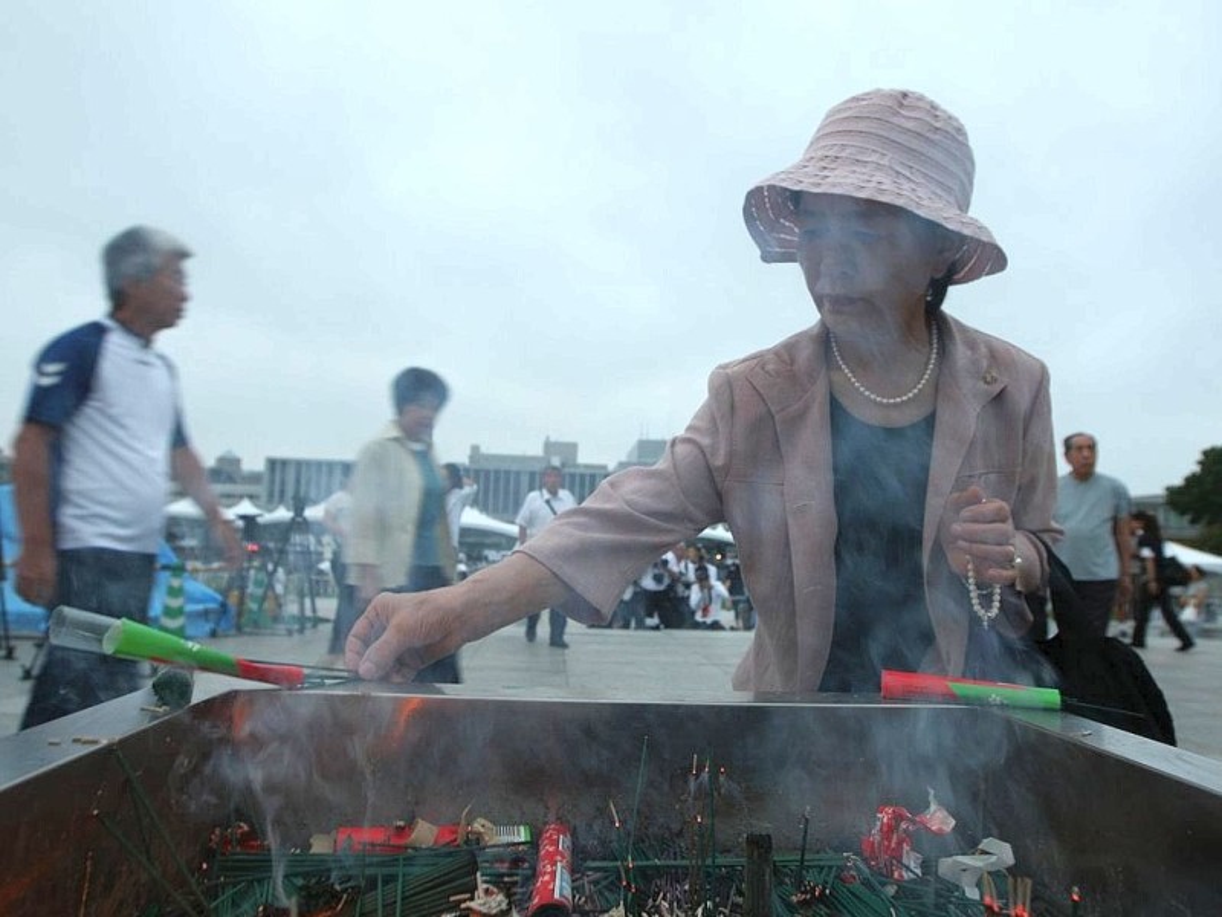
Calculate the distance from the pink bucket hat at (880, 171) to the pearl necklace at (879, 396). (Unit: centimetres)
~27.9 centimetres

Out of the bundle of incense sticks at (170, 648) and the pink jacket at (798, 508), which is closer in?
The bundle of incense sticks is closest.

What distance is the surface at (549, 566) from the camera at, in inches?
55.2 inches or so.

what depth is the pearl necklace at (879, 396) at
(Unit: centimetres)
I'd say 152.9 centimetres.

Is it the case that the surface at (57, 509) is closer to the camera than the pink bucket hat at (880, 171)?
No.

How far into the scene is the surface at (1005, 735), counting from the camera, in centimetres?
124.2 centimetres, roughly.

